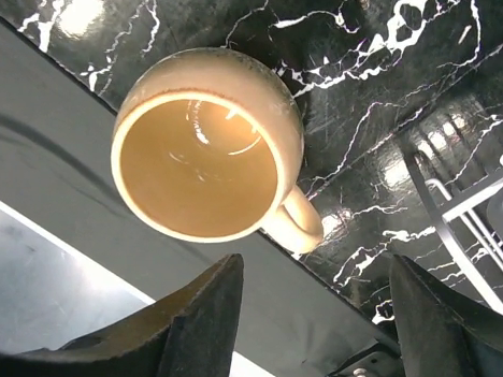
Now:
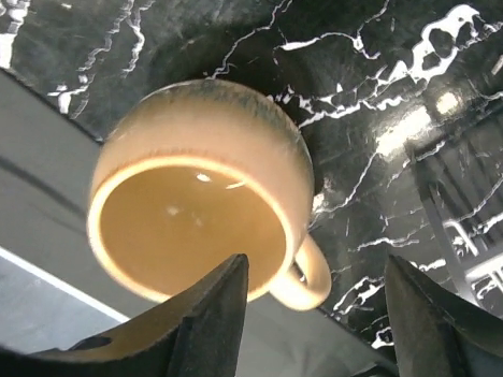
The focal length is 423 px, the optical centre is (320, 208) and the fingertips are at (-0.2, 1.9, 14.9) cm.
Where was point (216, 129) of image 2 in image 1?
[217, 74]
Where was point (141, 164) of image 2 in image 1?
[155, 100]
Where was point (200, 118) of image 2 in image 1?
[203, 68]
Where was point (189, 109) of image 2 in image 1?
[195, 62]
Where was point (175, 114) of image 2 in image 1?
[183, 66]
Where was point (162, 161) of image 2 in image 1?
[172, 97]
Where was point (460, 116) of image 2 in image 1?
[433, 83]
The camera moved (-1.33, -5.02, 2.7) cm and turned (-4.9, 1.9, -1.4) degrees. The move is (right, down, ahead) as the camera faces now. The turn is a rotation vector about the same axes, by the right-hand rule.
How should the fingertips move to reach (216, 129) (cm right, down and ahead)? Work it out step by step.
Same point in image 1: (217, 74)
Lens distortion: small
Corrected for the turn = (217, 74) rotated by (4.9, -1.9, 1.4) degrees = (202, 29)
Shift in y = 29 - 129 = -100 px
Pixels from centre = 29 - 208 = -179 px
Depth = (focal length * move down - pixels from centre * move ahead) / shift = (423 * (-5.02) - (-179) * 2.7) / (-100) = (-2123.46 - (-483.3)) / (-100) = -1640.16 / (-100) = 16.4 cm
Right of the camera = (x - centre x) * depth / focal length = (216 - 320) * 16.4 / 423 = -4.0 cm
Down from the camera = (y - centre y) * depth / focal length = (129 - 208) * 16.4 / 423 = -3.1 cm
From the fingertips = (right, down, depth) - fingertips = (-4.0, -3.1, 16.4) - (-0.2, 1.9, 14.9) = (-3.8, -5.0, 1.5) cm
Between the fingers? no
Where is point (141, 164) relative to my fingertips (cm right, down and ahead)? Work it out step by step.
Same point in image 1: (155, 100)
Lens distortion: small
Corrected for the turn = (155, 100) rotated by (4.9, -1.9, 1.4) degrees = (137, 54)
Shift in y = 54 - 164 = -110 px
Pixels from centre = 54 - 208 = -154 px
Depth = (focal length * move down - pixels from centre * move ahead) / shift = (423 * (-5.02) - (-154) * 2.7) / (-110) = (-2123.46 - (-415.8)) / (-110) = -1707.66 / (-110) = 15.5 cm
Right of the camera = (x - centre x) * depth / focal length = (141 - 320) * 15.5 / 423 = -6.6 cm
Down from the camera = (y - centre y) * depth / focal length = (164 - 208) * 15.5 / 423 = -1.6 cm
From the fingertips = (right, down, depth) - fingertips = (-6.6, -1.6, 15.5) - (-0.2, 1.9, 14.9) = (-6.4, -3.5, 0.6) cm
Between the fingers? no
